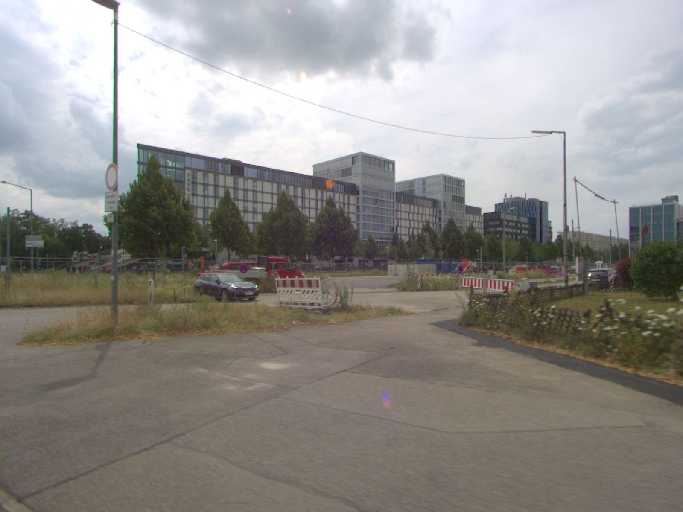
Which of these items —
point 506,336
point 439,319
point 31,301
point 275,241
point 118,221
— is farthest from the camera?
point 275,241

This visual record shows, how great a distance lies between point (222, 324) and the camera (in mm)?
9650

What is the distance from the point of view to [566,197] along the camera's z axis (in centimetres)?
1777

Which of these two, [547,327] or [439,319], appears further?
[439,319]

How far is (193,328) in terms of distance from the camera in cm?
933

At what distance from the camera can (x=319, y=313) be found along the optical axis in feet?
37.5

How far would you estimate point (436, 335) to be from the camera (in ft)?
30.0

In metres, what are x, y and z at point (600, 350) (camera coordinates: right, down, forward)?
(4.01, 1.40, 6.36)

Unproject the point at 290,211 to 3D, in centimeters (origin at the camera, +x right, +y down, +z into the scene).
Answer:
(-792, -660, 6611)

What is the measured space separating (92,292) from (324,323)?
13325mm

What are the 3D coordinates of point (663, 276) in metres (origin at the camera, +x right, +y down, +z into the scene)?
(11.11, 0.69, 14.18)

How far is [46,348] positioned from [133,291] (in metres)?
12.5

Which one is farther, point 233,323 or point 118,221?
point 118,221

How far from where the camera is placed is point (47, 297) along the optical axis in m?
18.2

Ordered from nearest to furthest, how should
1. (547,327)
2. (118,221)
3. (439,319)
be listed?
(547,327) → (439,319) → (118,221)

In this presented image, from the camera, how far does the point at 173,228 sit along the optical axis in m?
51.5

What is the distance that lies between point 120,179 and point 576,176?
20.5 meters

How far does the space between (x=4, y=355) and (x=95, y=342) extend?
54.7 inches

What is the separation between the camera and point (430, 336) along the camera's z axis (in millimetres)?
8845

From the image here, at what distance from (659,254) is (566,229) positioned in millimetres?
4015

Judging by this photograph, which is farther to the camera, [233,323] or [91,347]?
[233,323]

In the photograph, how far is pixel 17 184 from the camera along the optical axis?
4617 cm

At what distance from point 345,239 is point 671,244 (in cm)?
5822
